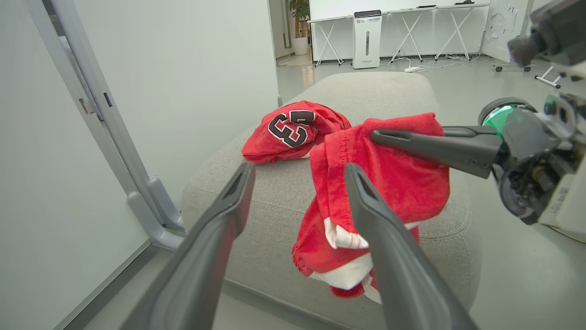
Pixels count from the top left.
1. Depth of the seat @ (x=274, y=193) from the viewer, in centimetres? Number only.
38.6
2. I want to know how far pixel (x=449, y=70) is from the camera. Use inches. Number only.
94.0
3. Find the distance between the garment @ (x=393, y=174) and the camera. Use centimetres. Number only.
16.5
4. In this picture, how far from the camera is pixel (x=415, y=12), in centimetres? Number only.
269.5
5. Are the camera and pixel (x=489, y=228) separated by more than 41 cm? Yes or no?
Yes
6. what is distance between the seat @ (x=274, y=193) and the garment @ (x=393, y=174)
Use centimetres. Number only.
25.0
